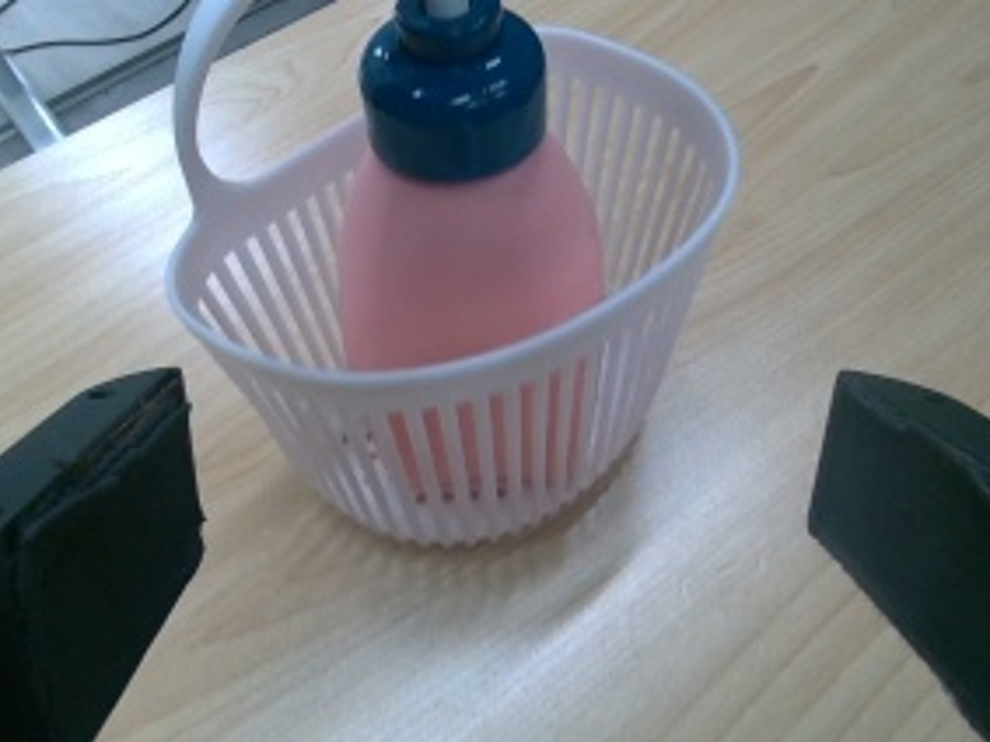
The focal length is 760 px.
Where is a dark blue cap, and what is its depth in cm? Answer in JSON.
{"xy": [449, 68], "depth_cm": 14.4}
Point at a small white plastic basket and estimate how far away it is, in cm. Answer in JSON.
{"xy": [536, 404], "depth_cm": 17.2}
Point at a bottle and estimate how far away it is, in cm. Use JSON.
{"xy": [470, 239], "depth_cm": 16.1}
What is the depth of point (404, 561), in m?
0.233
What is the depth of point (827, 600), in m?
0.216
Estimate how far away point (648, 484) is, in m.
0.240
